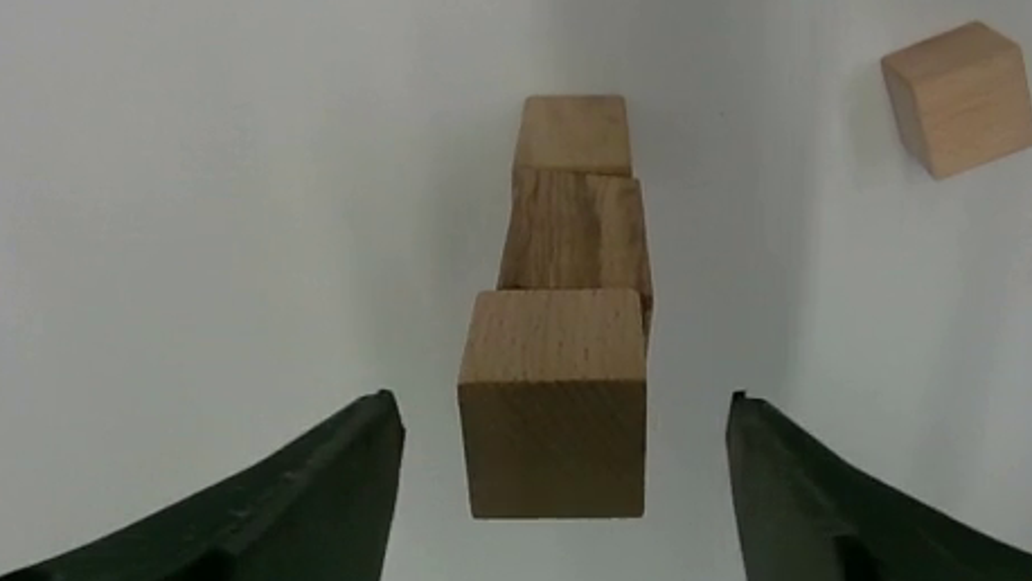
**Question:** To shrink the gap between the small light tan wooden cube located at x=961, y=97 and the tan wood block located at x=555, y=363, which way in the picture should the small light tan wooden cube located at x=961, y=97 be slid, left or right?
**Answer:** left

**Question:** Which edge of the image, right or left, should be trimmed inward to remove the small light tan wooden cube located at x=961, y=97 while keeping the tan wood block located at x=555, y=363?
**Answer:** right

